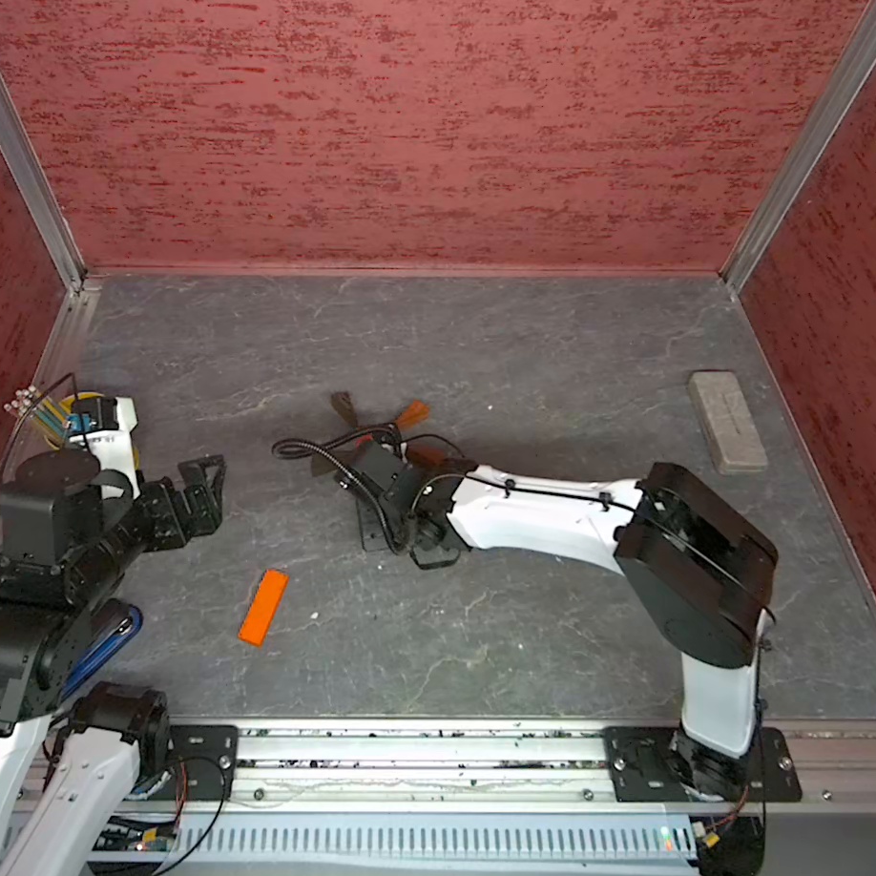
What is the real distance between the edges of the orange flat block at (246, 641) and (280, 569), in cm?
9.4
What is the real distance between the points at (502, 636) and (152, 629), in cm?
43.0
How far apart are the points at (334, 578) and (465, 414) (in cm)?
31.5
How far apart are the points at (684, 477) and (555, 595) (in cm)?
41.9
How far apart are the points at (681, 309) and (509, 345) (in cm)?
32.0
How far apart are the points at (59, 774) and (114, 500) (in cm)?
24.3
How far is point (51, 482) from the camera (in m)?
0.487
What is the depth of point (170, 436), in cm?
101.9
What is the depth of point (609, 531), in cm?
51.5
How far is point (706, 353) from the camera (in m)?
1.132
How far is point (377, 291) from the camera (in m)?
1.214
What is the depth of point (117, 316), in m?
1.178
